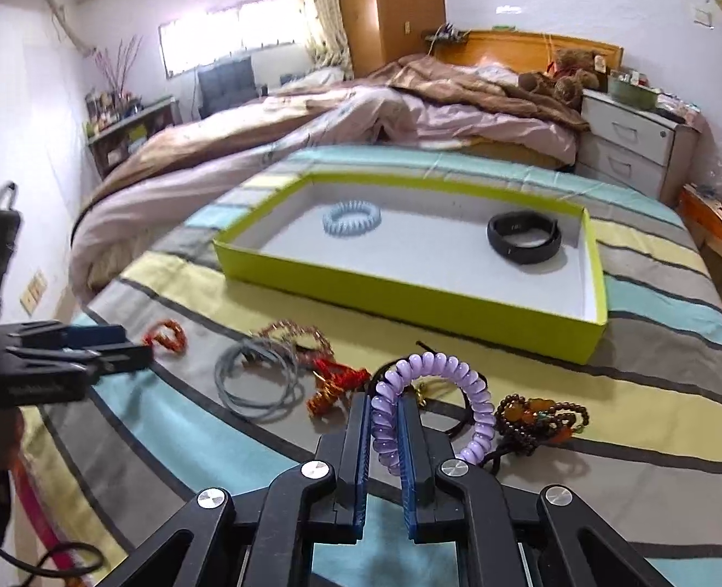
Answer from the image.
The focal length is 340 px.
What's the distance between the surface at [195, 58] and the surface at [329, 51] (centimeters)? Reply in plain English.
My estimate is 114.6cm.
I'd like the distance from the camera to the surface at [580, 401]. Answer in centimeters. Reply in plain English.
Maybe 14.6cm.
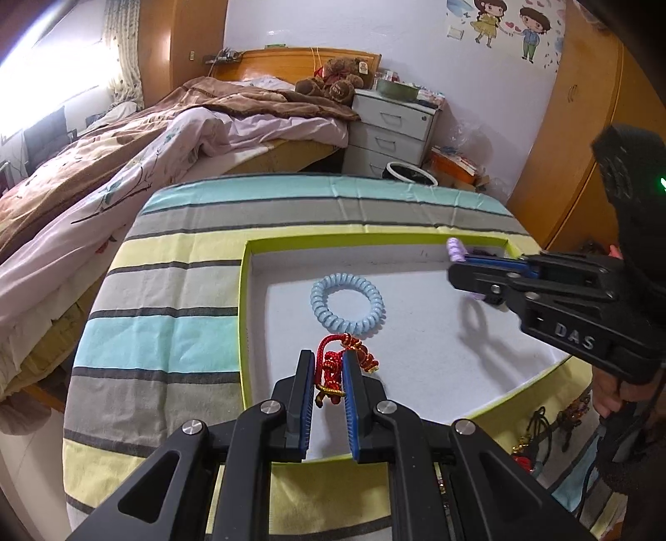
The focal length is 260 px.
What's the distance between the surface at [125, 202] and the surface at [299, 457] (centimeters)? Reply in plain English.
My estimate is 55.7cm.
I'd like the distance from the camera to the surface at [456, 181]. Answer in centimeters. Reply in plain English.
Maybe 122.4cm.
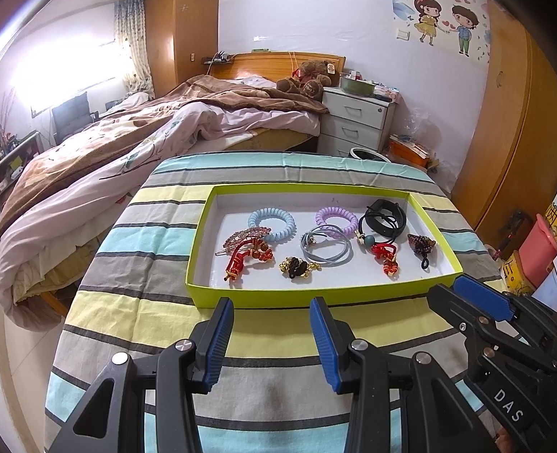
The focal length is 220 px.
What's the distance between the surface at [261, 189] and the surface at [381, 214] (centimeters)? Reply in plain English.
My estimate is 15.6cm.
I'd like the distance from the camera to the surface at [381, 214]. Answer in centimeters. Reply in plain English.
Maybe 26.0cm.
